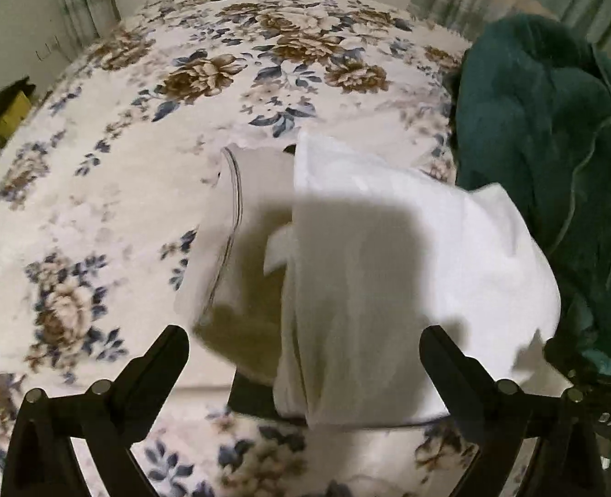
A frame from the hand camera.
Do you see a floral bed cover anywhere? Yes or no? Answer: yes
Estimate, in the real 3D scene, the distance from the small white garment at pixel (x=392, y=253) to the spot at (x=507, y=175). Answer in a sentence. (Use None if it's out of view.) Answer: Going straight from the small white garment at pixel (x=392, y=253) to the spot at (x=507, y=175) covers 0.328 m.
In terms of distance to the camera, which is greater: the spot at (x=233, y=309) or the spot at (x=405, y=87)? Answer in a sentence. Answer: Looking at the spot at (x=233, y=309) and the spot at (x=405, y=87), the one further back is the spot at (x=405, y=87).
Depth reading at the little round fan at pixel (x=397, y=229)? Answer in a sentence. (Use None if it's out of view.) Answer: None
